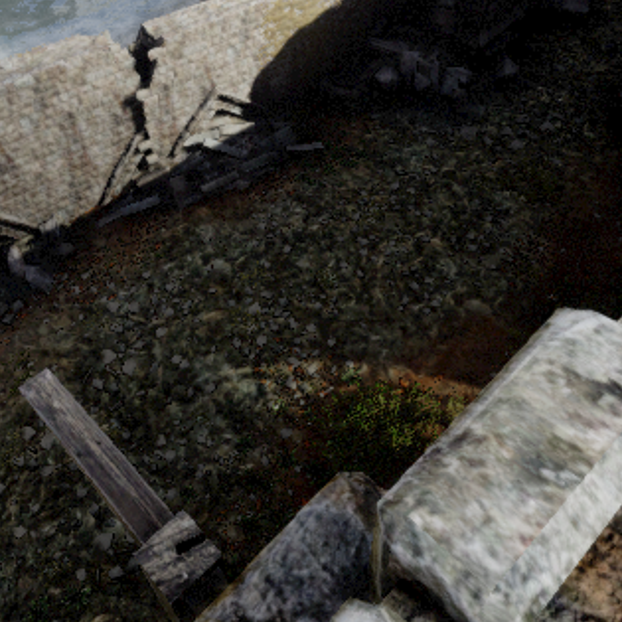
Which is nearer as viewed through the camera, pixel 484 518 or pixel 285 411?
pixel 484 518

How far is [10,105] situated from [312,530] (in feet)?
30.3

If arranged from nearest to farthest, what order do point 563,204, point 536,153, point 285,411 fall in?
point 285,411 → point 563,204 → point 536,153

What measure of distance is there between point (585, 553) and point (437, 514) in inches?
10.5

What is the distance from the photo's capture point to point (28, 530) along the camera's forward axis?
8.02 meters

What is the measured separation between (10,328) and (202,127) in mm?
4634

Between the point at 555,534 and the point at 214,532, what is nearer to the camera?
the point at 555,534

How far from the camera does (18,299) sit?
9.80m

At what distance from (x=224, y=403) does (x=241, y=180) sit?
4.08 m

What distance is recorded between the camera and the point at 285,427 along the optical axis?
28.0ft

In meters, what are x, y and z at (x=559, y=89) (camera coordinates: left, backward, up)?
(-4.78, -11.92, 4.29)

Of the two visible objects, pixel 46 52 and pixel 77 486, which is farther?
pixel 46 52

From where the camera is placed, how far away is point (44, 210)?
33.8ft

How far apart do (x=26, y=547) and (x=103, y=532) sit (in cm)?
91

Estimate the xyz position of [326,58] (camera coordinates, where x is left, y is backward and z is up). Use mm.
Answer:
(-305, -11708, 4952)

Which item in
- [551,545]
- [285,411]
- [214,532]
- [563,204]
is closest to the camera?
[551,545]

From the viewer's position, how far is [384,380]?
29.1ft

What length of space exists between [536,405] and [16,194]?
10.3m

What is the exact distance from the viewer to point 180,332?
30.8 ft

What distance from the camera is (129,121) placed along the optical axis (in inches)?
402

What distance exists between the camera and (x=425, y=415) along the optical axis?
8.51m

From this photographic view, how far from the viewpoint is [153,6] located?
18.9m

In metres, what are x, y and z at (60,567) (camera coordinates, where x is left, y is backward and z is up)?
(2.91, -7.79, -2.84)
